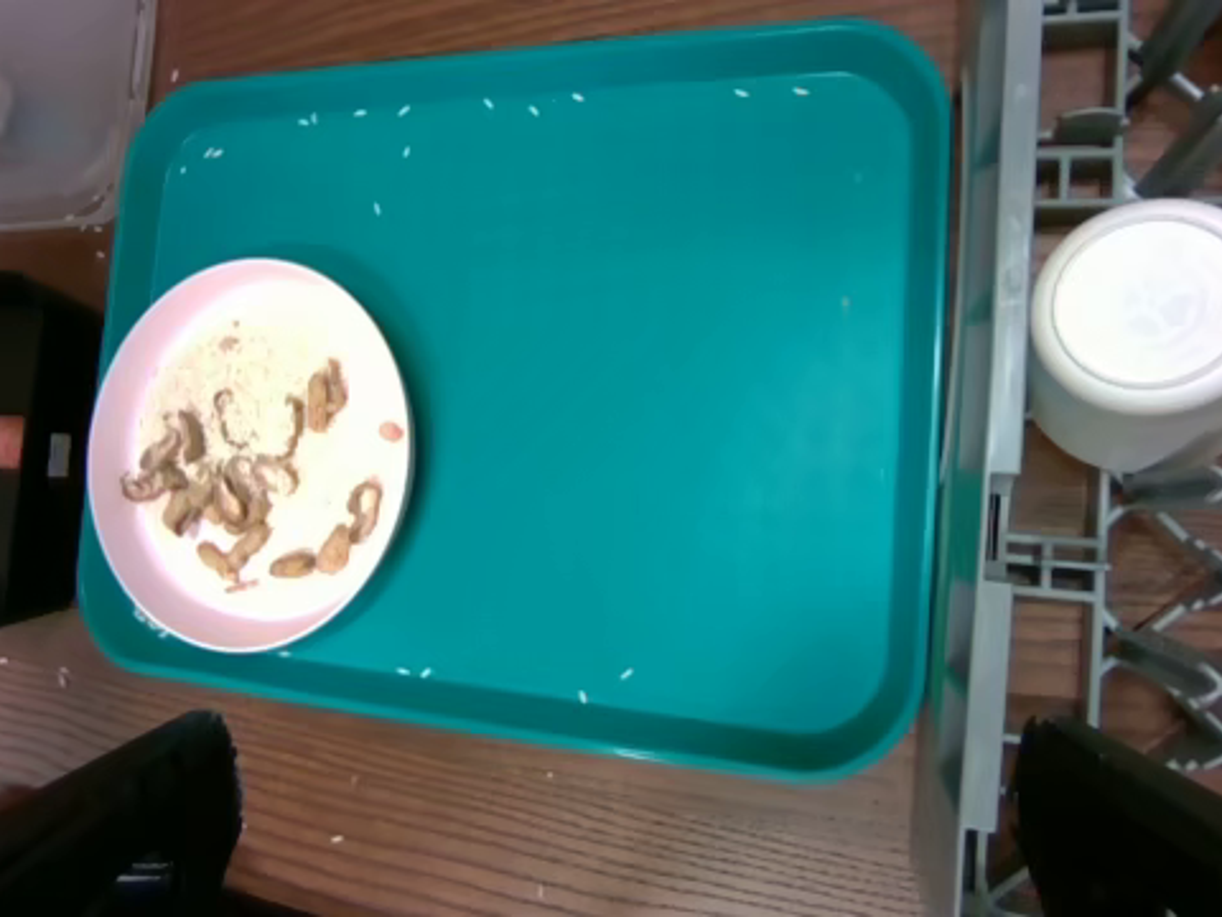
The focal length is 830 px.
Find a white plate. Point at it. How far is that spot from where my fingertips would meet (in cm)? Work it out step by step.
Where the fingertips would meet: at (624, 759), depth ~ 9.5 cm
White plate: at (258, 620), depth ~ 39.1 cm
Forward = object depth - fingertip depth = 39.1 - 9.5 = 29.6 cm
Right of the fingertips ~ -17.5 cm
Down from the fingertips ~ 4.3 cm
Distance = sqrt(forward**2 + right**2 + down**2) = sqrt(29.6**2 + (-17.5)**2 + 4.3**2) = 34.7 cm
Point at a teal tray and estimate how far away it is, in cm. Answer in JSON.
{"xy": [637, 255], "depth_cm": 36.0}
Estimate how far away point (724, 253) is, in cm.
34.9
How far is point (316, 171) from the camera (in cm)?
41.3
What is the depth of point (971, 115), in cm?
28.7
